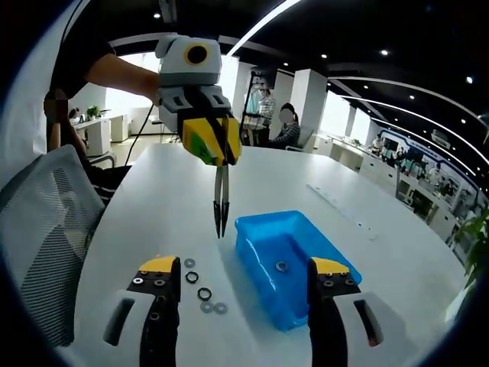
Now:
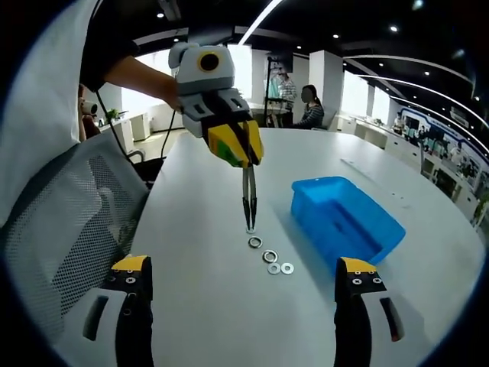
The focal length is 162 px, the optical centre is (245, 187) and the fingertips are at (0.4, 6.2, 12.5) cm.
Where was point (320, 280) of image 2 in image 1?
[254, 323]
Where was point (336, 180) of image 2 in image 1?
[291, 215]
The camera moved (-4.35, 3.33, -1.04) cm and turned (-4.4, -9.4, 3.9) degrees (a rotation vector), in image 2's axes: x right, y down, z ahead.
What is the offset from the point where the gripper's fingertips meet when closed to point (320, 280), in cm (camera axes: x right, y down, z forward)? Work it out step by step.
In image 1: (254, 323)
Lens distortion: too large to triangulate
Depth: about 15.1 cm
Right of the camera: about 8.8 cm
Down from the camera: about 11.0 cm
Offset = (right, down, depth) - fingertips = (8.8, 11.0, 15.1) - (0.4, 6.2, 12.5) = (8.4, 4.8, 2.6) cm
Would the fingertips close on that exact spot? no
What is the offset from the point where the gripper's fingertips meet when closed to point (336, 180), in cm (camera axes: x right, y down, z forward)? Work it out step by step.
In image 1: (291, 215)
Lens distortion: too large to triangulate
Depth: about 26.4 cm
Right of the camera: about 16.7 cm
Down from the camera: about -1.1 cm
Offset = (right, down, depth) - fingertips = (16.7, -1.1, 26.4) - (0.4, 6.2, 12.5) = (16.3, -7.3, 13.9) cm
Would the fingertips close on that exact spot? no
